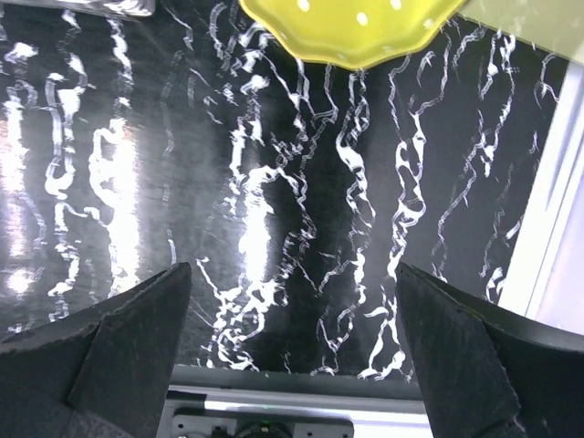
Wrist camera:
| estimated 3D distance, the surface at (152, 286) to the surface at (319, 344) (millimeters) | 290 |
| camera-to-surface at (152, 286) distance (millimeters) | 113 |
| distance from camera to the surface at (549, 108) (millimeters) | 316 |
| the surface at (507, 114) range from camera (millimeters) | 316 |
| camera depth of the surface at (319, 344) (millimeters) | 373 |
